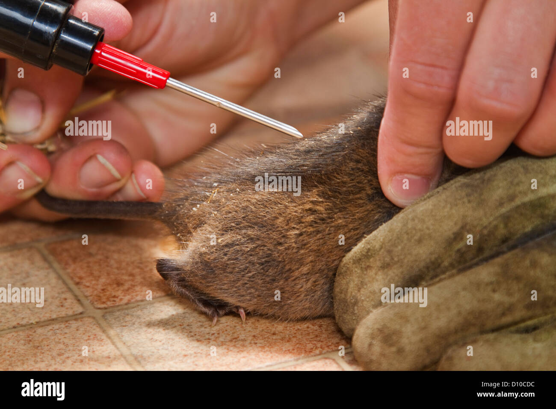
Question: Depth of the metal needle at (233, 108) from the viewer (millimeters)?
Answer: 196 millimeters

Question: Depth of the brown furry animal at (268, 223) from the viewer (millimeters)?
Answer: 205 millimeters

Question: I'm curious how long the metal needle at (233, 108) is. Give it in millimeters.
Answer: 32 millimeters

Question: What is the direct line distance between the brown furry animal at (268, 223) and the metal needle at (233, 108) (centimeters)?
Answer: 2.8 centimeters

